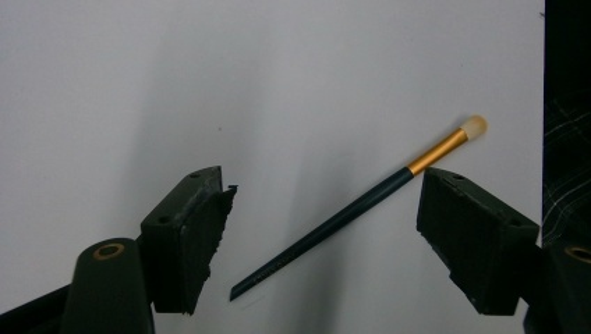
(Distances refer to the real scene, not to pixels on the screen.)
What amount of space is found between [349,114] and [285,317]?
11.1cm

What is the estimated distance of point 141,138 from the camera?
0.551 ft

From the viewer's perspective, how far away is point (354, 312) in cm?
14.8

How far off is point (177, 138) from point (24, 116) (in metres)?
0.09

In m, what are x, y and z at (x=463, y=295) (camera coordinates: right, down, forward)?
(0.083, 0.064, 0.148)

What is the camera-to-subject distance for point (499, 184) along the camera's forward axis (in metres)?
0.16

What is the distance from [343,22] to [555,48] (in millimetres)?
193

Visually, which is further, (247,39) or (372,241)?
(247,39)

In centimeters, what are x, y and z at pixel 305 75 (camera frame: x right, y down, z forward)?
(0.6, -5.2, 17.2)

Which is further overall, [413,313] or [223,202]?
[413,313]

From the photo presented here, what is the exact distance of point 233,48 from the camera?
0.577ft

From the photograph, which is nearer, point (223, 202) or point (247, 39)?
point (223, 202)

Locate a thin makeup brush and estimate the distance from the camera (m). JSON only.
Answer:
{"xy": [361, 205], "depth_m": 0.155}

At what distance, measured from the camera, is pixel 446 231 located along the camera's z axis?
0.09 meters

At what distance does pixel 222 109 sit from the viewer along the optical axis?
17.0 cm

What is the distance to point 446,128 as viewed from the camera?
164mm

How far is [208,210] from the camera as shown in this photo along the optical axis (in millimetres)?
87

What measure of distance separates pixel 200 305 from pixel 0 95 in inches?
6.62
